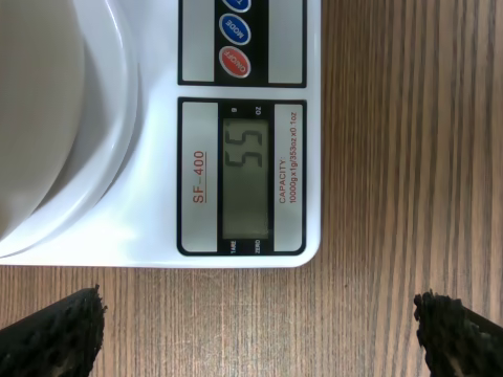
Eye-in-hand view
From the hand's current position, the bowl seen at (x=5, y=136) is to the left.
